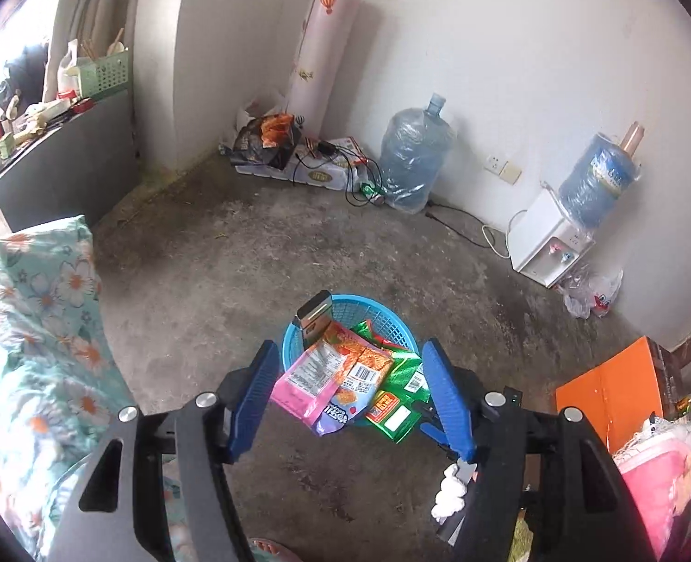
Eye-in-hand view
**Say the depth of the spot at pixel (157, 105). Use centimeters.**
Around 70.9 centimeters.

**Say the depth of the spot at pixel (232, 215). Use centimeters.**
Around 89.0 centimeters.

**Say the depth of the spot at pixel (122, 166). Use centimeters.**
Around 73.6 centimeters.

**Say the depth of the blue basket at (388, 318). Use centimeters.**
Around 55.7 centimeters.

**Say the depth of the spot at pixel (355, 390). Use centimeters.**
Around 44.5 centimeters.

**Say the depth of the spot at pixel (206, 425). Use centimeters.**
Around 6.3 centimeters.

